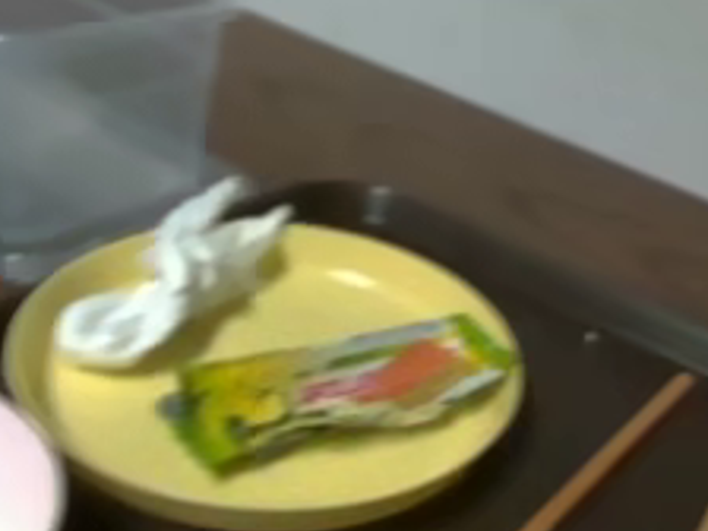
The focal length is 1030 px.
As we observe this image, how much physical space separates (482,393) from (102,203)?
203 mm

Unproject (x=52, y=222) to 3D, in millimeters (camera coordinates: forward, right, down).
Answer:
(473, -126, -18)

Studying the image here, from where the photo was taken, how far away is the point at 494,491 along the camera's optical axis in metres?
0.36

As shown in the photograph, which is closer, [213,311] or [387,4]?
[213,311]

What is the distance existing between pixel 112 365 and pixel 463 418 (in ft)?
0.42

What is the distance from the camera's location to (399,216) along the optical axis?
52.7 cm

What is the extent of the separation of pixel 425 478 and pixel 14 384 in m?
0.14

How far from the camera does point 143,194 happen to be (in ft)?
1.68

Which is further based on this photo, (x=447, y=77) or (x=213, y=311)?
(x=447, y=77)

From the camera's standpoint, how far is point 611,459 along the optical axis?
379 mm

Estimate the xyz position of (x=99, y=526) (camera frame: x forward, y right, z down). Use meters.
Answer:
(0.336, -0.076, 0.081)

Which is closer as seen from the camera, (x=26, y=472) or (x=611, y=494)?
(x=26, y=472)

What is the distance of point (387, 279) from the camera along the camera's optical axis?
461mm

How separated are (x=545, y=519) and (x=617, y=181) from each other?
12.75 inches

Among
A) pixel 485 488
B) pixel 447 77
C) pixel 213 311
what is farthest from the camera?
pixel 447 77

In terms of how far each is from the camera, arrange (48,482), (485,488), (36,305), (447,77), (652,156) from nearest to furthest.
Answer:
(48,482), (485,488), (36,305), (652,156), (447,77)

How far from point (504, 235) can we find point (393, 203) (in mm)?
61

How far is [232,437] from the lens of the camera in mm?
366

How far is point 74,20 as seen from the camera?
0.57m

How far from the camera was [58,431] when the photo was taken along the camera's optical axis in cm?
36.7

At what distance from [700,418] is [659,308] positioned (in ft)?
0.32

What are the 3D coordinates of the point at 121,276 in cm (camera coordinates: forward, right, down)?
(43.7, -9.0, 0.5)

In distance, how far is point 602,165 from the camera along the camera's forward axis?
0.64 metres
